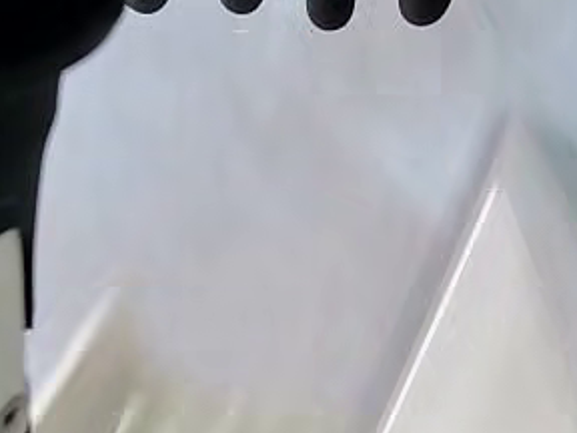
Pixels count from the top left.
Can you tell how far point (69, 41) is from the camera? around 0.062 meters
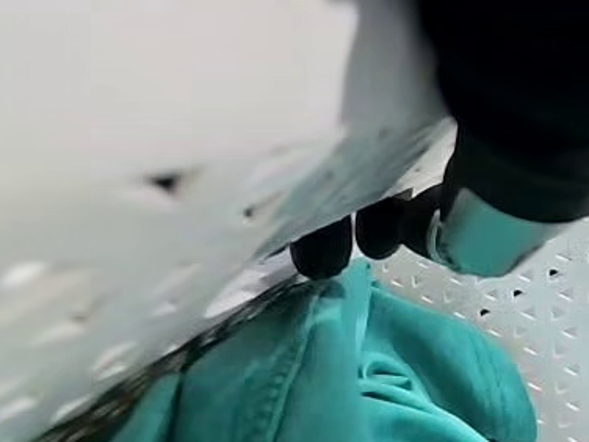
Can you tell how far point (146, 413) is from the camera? around 0.104 meters
